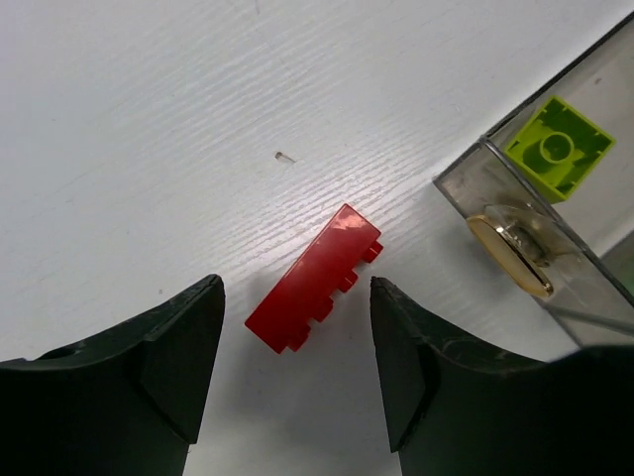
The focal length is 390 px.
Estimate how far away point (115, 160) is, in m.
0.19
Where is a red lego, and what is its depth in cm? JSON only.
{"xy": [298, 299], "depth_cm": 15.3}
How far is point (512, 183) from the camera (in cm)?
12.3
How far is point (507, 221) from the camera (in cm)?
14.0
